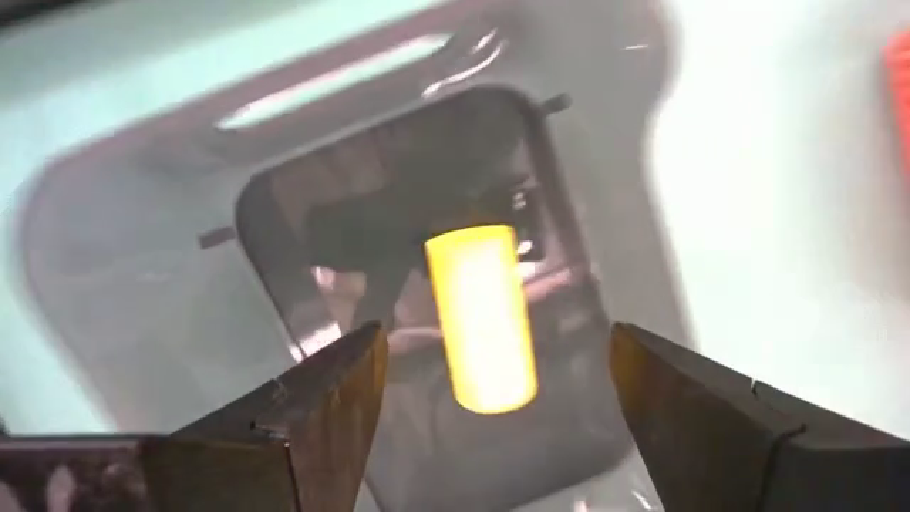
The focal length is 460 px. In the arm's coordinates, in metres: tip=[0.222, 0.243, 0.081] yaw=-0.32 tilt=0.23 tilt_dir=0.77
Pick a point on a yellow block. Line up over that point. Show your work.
Yellow block: pixel (472, 256)
Where the gripper would land: (479, 304)
Offset right in the image ≈ -0.002 m
Offset up in the image ≈ 0.015 m
Image right, in the arm's axes = (cos(yaw), sin(yaw)) = (cos(-0.32), sin(-0.32)) = (0.949, -0.315)
Image up, in the arm's axes = (-sin(yaw), cos(yaw)) = (0.315, 0.949)
Move = offset right * image right + offset up * image up = -0.002 * (0.949, -0.315) + 0.015 * (0.315, 0.949) = (0.003, 0.015) m
Goal = tip + move = (0.222, 0.243) + (0.003, 0.015) = (0.225, 0.258) m
Length of the move = sqrt(0.003^2 + 0.015^2) = 0.015 m
Lined up before moving (within 0.02 m)? 0.015 < 0.02, so yes
